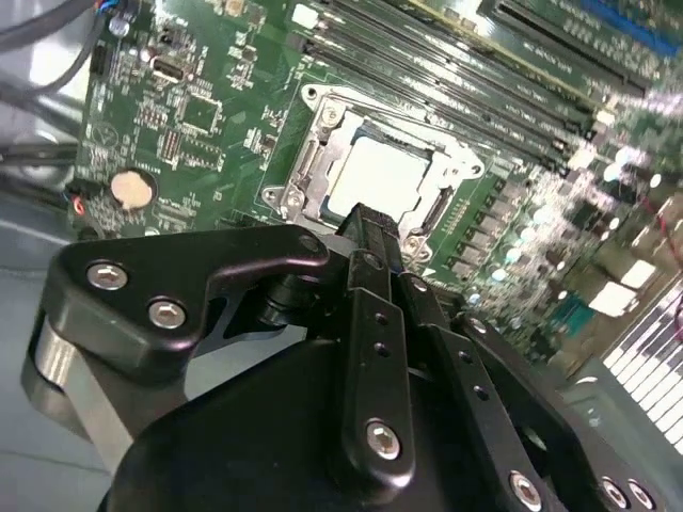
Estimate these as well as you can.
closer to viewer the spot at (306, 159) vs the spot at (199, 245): the spot at (199, 245)
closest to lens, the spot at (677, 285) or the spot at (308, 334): the spot at (308, 334)
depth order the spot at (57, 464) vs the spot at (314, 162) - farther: the spot at (314, 162)
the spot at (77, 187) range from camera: 0.21 metres
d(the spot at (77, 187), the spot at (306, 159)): 0.11 metres
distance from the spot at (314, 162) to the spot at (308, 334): 0.12 metres
